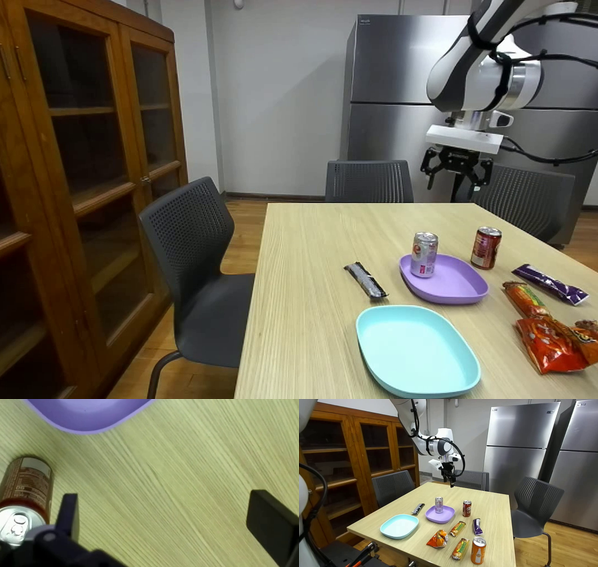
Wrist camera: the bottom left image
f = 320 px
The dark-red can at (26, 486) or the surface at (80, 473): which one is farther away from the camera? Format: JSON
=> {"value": "surface at (80, 473)"}
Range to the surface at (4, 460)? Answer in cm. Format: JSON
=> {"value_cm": 34.7}
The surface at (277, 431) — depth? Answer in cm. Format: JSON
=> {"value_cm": 40.8}
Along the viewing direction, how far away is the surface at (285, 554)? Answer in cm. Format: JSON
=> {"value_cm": 14.1}
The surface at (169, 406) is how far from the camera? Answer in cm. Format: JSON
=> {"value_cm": 36.0}
